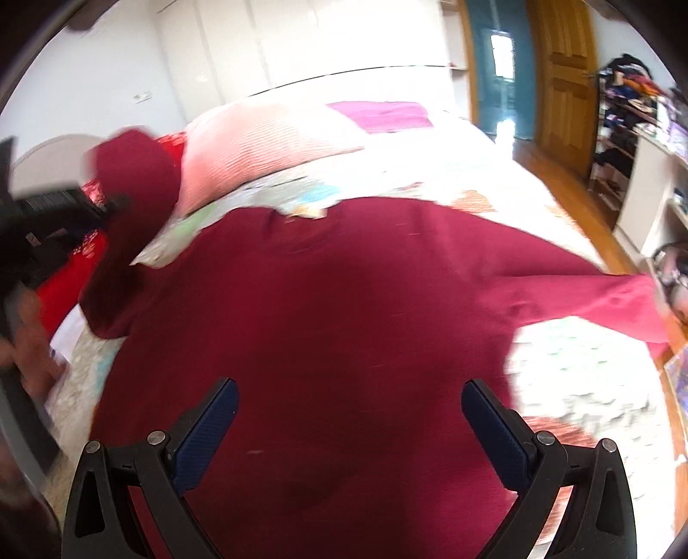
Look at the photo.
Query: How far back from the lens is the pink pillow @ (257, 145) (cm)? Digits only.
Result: 41.6
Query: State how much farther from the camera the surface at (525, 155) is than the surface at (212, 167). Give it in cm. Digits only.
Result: 130.8
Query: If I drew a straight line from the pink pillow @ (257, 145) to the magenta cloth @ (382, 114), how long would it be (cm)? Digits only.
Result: 40.7
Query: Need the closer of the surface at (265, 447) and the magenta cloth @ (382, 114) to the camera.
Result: surface at (265, 447)
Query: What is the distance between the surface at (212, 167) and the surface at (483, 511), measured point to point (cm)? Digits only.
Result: 58.0
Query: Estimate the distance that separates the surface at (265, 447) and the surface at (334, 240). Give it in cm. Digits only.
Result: 20.6
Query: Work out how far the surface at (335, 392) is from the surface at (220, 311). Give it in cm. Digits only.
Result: 13.9
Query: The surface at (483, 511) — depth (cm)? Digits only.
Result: 9.1
